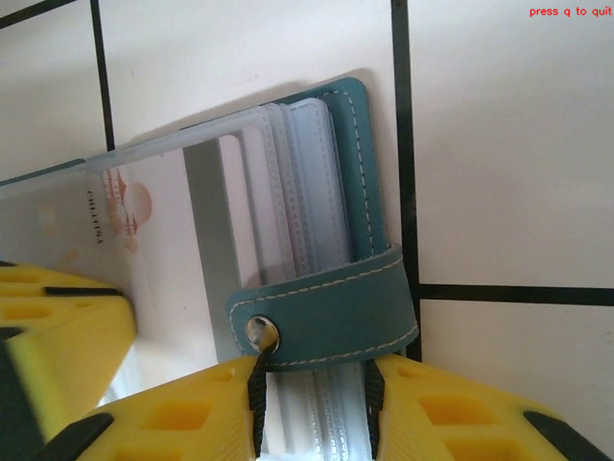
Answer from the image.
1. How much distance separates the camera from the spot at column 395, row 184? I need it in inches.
3.8 in
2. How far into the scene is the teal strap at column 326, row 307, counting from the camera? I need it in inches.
3.2 in
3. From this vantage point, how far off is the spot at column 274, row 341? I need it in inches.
3.4 in
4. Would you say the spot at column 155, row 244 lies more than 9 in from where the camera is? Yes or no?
no
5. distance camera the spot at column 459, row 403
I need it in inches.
2.7 in
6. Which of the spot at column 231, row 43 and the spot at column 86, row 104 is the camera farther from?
the spot at column 86, row 104
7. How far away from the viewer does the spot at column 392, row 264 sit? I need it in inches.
3.3 in
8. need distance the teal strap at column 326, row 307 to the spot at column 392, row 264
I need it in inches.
0.7 in
